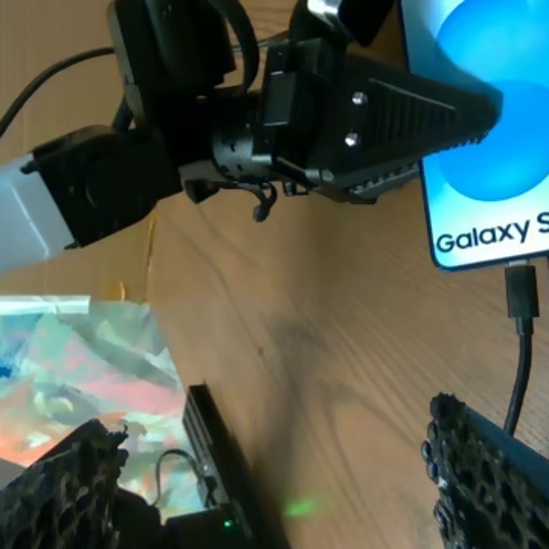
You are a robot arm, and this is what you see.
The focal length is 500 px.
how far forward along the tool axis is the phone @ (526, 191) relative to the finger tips 13.9 cm
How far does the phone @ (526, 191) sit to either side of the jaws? right 11.8 cm
